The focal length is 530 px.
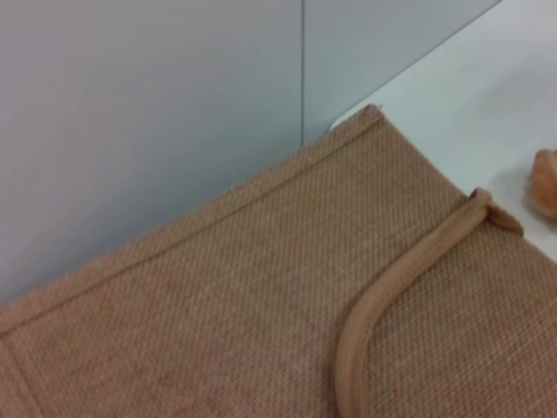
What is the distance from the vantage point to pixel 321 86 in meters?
0.370

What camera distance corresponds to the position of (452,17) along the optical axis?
19.20 inches

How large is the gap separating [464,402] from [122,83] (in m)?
0.207

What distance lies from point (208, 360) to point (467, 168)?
0.223 m

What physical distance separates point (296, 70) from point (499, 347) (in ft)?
0.658

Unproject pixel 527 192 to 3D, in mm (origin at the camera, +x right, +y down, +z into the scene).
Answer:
(162, -12, 340)

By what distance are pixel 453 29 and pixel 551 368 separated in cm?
36.0

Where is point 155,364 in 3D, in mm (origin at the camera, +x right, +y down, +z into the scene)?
(-52, 68, 236)

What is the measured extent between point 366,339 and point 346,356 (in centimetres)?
1.4

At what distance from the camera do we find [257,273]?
262 mm

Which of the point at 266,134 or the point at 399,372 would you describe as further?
the point at 266,134

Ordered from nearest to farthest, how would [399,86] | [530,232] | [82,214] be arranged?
[82,214]
[530,232]
[399,86]

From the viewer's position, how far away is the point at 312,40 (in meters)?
0.340

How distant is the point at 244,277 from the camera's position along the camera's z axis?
0.261 m

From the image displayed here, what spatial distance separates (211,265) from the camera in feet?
0.865

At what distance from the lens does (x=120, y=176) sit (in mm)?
272

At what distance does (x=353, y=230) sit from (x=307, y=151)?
0.055 m

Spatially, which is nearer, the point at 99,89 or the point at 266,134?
the point at 99,89

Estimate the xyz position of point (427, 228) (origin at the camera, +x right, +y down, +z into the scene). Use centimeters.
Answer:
(8.1, 0.9, 27.9)

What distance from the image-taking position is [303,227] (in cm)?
27.7

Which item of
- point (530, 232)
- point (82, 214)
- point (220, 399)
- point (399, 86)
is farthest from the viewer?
point (399, 86)

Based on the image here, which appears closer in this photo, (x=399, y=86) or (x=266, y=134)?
(x=266, y=134)

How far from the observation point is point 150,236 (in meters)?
0.268
